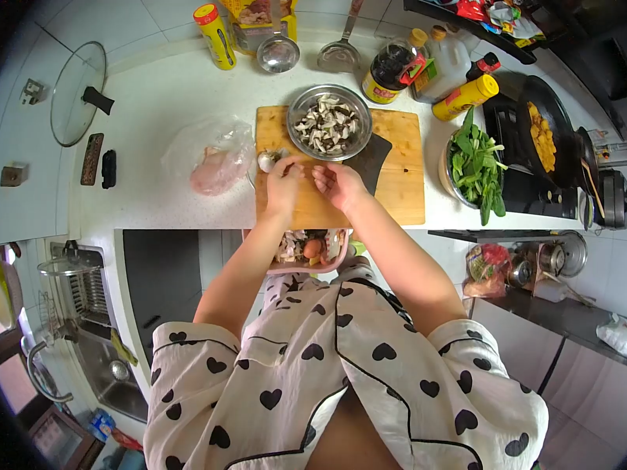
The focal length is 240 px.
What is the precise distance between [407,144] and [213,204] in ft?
1.63

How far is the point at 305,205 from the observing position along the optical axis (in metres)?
0.54

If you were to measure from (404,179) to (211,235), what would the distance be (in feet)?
3.58

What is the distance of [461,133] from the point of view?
449mm

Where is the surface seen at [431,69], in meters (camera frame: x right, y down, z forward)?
(0.267, -0.385, 0.408)

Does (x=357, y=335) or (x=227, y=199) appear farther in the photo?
(x=227, y=199)

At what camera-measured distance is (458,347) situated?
203 mm

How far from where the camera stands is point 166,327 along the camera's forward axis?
25.5 centimetres

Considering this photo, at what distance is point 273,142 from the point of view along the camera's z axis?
520mm

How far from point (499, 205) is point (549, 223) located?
0.76m

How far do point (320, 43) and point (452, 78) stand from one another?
1.166ft

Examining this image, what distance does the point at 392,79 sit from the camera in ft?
1.36

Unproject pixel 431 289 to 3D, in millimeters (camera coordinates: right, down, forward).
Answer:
(159, 75, 292)

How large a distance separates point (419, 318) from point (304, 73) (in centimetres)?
60.6

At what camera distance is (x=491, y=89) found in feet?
1.10

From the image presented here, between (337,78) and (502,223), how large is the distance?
0.86m

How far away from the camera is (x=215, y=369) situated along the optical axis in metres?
0.22

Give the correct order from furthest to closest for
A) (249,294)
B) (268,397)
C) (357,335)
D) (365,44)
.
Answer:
(365,44)
(249,294)
(357,335)
(268,397)

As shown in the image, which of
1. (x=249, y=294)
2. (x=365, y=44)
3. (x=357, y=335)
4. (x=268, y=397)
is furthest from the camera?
(x=365, y=44)

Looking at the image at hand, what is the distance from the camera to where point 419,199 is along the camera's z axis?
0.56 meters

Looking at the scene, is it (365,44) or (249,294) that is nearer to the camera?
(249,294)

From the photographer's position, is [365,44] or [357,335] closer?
[357,335]

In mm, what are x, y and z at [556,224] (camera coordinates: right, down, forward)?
(1278, -45, 779)
